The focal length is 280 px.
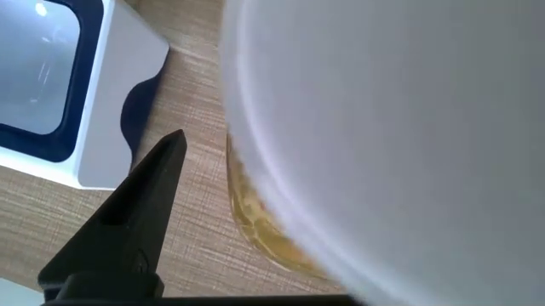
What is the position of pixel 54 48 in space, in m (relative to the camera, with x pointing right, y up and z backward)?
(-0.111, 0.052, -0.143)

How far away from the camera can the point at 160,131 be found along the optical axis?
0.199 meters

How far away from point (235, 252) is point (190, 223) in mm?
37

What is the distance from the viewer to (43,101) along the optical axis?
0.473 feet

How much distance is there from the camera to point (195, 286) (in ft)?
0.622

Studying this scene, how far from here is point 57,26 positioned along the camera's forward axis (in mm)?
142

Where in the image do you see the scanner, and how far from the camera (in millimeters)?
(69, 93), 141 millimeters

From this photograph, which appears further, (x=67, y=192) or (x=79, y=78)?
(x=67, y=192)

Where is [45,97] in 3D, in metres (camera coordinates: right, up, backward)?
(-0.116, 0.028, -0.144)

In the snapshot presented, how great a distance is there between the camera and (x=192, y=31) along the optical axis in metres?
0.206

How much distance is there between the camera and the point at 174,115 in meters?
0.201

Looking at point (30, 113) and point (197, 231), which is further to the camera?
point (197, 231)

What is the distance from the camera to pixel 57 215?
0.199 m

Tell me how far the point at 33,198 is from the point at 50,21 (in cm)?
13.0

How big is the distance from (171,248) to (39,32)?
0.146 m

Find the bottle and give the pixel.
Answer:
(384, 127)

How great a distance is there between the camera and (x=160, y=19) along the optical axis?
0.679 feet

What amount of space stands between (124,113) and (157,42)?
52mm
